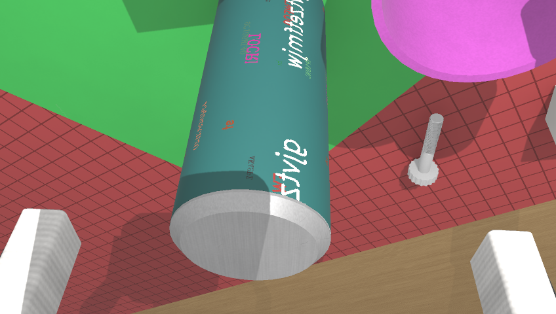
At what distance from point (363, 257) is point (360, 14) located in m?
1.62

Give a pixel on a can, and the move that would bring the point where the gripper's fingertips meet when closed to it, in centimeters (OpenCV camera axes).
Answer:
[258, 144], offset (-0.6, -2.5, 2.4)

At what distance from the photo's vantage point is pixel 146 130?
0.32 m

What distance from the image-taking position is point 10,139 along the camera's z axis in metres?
0.33

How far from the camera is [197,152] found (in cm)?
15.9

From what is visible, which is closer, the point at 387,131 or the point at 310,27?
the point at 310,27

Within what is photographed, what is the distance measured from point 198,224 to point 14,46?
0.621 ft

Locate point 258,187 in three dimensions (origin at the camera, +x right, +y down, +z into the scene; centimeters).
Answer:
(-0.6, 0.9, 14.2)

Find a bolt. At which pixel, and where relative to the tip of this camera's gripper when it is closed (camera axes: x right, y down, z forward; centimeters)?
(424, 165), offset (9.4, -1.6, 18.4)

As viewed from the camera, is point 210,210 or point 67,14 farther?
point 67,14

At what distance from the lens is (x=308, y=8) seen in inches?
8.29

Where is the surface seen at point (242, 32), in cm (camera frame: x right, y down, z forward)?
(-1.4, -4.9, 19.1)

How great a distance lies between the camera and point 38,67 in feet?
0.92

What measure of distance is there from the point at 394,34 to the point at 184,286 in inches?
16.15

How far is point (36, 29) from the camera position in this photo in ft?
0.85

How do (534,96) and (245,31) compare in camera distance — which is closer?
(245,31)

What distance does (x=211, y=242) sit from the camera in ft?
0.51

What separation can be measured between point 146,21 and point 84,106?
0.08 m

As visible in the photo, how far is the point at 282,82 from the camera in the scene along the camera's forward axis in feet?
0.57
